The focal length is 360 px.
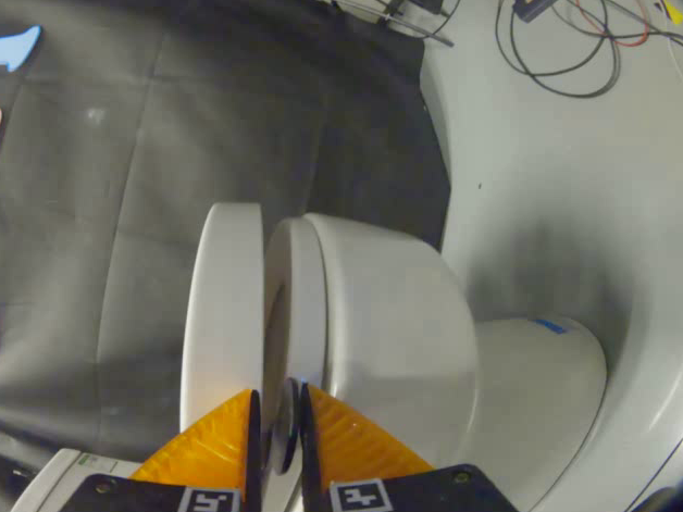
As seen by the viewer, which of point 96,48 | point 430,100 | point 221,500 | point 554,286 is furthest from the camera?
point 430,100

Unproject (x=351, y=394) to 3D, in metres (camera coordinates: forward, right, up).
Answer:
(0.139, 0.006, -0.066)

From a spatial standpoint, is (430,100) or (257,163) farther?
(430,100)

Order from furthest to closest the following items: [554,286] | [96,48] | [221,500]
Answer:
1. [96,48]
2. [554,286]
3. [221,500]

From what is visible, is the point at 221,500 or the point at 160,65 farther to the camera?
the point at 160,65

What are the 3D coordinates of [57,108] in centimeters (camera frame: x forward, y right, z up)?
(51.1, -58.1, 37.1)

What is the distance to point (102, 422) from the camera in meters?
0.60

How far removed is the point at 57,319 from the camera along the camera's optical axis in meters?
0.56

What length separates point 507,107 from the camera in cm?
57.7

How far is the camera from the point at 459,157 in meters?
0.72

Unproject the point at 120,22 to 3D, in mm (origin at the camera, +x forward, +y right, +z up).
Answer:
(511, -457, 615)

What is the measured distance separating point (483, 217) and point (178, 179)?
0.57 metres

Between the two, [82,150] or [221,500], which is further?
[82,150]

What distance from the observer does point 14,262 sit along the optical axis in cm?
51.9

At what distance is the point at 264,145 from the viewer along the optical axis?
0.63m

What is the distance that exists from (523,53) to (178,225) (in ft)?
2.56

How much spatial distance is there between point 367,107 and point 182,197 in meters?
0.43

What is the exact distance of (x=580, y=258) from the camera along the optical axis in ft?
1.35

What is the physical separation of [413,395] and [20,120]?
2.966 feet

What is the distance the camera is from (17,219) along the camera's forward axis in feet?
1.68

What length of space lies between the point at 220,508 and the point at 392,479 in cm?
4.3

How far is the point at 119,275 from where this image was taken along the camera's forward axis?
58.7 cm

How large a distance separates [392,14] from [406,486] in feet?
3.92
